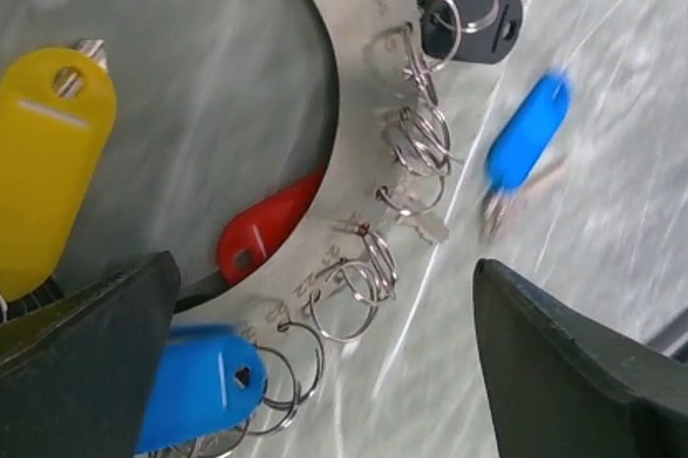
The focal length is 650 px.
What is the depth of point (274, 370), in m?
0.19
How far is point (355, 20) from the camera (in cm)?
16.1
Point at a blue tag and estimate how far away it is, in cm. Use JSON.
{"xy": [208, 389], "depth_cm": 15.0}
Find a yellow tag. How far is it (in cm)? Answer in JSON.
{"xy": [2, 231], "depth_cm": 11.4}
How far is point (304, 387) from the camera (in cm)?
20.5
